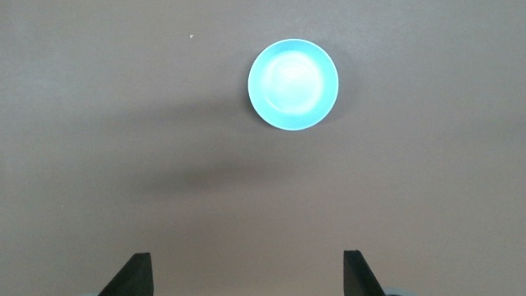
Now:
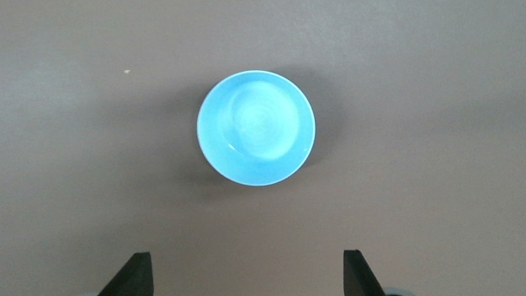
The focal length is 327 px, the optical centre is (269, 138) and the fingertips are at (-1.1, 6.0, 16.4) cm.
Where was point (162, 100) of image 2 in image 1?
[218, 61]
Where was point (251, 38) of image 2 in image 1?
[291, 16]
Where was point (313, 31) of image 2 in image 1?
[340, 15]
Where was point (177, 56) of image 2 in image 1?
[233, 26]
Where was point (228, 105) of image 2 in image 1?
[270, 68]
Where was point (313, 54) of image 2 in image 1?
[339, 33]
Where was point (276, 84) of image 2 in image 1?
[309, 53]
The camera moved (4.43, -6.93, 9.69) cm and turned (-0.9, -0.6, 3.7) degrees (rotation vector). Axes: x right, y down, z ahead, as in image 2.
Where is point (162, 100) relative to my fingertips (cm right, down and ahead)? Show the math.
Match in image 1: (218, 61)
Lens distortion: small
With the camera's turn undone = (218, 61) rotated by (0.9, 0.6, -3.7) degrees = (216, 59)
Parallax in x = 216 - 162 = 54 px
Pixels from centre = 216 - 269 = -53 px
Depth = (focal length * move right - pixels from centre * move ahead) / parallax = (327 * 4.43 - (-53) * 9.69) / 54 = (1448.61 - (-513.57)) / 54 = 1962.18 / 54 = 36.3 cm
Right of the camera = (x - centre x) * depth / focal length = (162 - 269) * 36.3 / 327 = -11.9 cm
Down from the camera = (y - centre y) * depth / focal length = (100 - 138) * 36.3 / 327 = -4.2 cm
From the fingertips = (right, down, depth) - fingertips = (-11.9, -4.2, 36.3) - (-1.1, 6.0, 16.4) = (-10.8, -10.2, 19.9) cm
If I closed now, would that point be between the fingertips? no
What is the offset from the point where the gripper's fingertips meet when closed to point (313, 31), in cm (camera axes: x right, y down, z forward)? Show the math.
Match in image 1: (340, 15)
Lens distortion: small
With the camera's turn undone = (340, 15) rotated by (0.9, 0.6, -3.7) degrees = (336, 4)
Parallax in y = 4 - 31 = -27 px
Pixels from centre = 4 - 138 = -134 px
Depth = (focal length * move down - pixels from centre * move ahead) / parallax = (327 * (-6.93) - (-134) * 9.69) / (-27) = (-2266.11 - (-1298.46)) / (-27) = -967.65 / (-27) = 35.8 cm
Right of the camera = (x - centre x) * depth / focal length = (313 - 269) * 35.8 / 327 = 4.8 cm
Down from the camera = (y - centre y) * depth / focal length = (31 - 138) * 35.8 / 327 = -11.7 cm
From the fingertips = (right, down, depth) - fingertips = (4.8, -11.7, 35.8) - (-1.1, 6.0, 16.4) = (5.9, -17.7, 19.4) cm
If I closed now, would that point be between the fingertips? no
